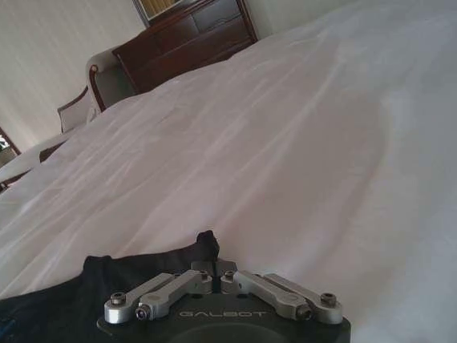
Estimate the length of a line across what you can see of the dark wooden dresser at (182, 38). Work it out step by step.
True span ≈ 114.6 cm
Endpoints: (121, 64), (247, 12)
Span in pixels = √((247 - 121)² + (64 - 12)²) = 136 px
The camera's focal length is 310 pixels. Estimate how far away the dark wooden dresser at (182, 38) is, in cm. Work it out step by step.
Distance = focal length · true span / span in pixels = 310 · 114.6 / 136 = 261.2 cm
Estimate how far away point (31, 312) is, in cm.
30.6
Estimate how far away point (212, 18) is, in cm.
244.3
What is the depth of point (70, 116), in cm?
353.0
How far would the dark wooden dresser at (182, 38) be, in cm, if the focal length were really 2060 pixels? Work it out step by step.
Distance = focal length · true span / span in pixels = 2060 · 114.6 / 136 = 1735.9 cm
